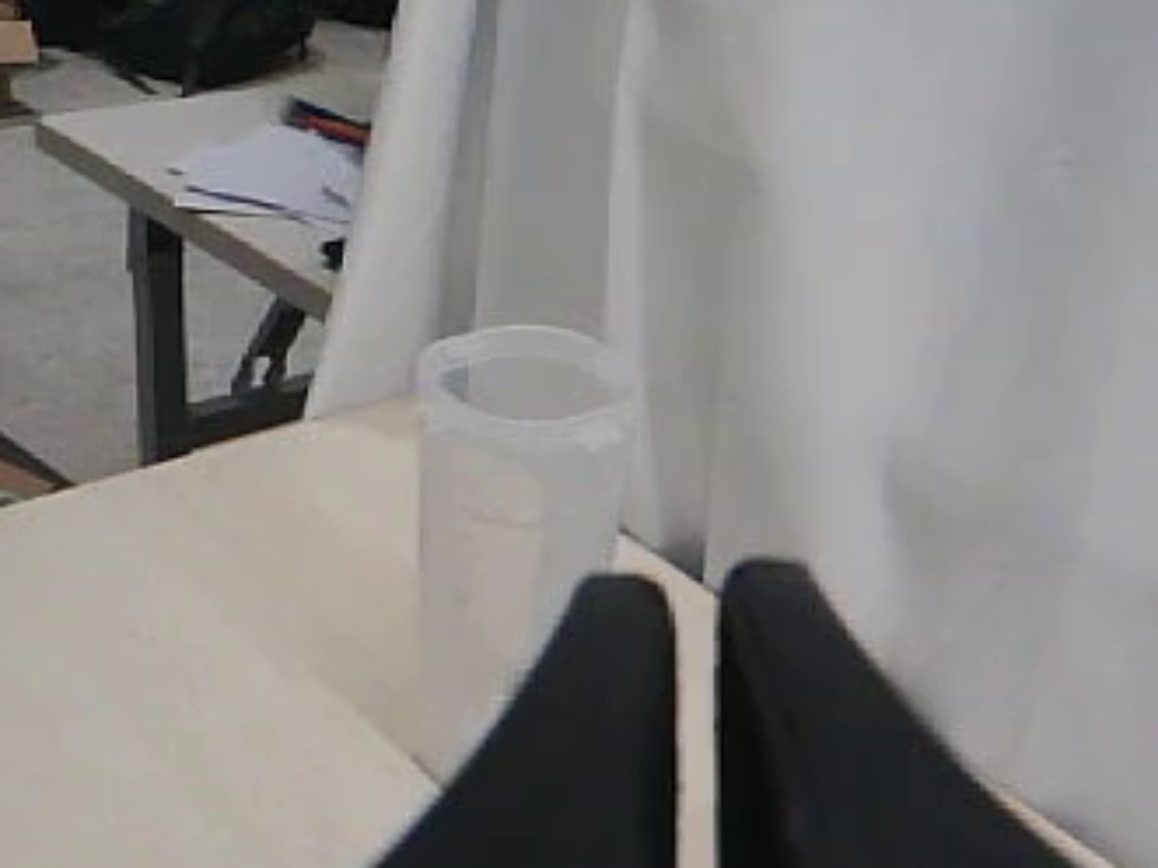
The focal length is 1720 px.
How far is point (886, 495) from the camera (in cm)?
75.7
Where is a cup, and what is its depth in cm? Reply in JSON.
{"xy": [526, 551], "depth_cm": 62.7}
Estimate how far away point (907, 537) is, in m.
0.757
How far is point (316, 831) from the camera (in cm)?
65.3
